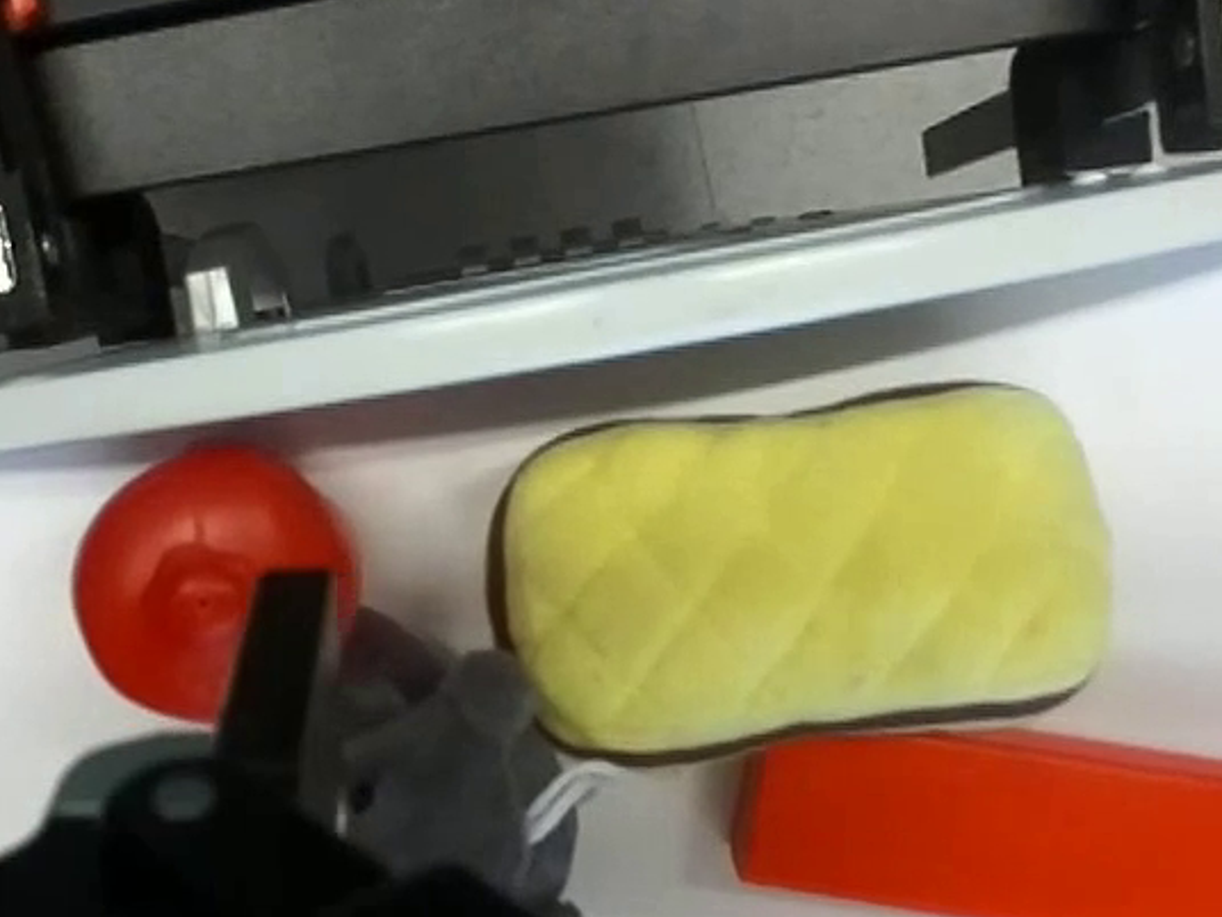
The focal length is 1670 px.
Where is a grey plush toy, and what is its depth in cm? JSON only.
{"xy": [447, 772], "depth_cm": 22.8}
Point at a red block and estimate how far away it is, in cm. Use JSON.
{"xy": [1024, 836], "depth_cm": 26.3}
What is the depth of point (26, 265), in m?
0.353
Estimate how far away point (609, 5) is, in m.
0.393
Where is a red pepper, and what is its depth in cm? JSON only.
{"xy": [185, 553], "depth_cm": 22.8}
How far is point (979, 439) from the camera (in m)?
0.232
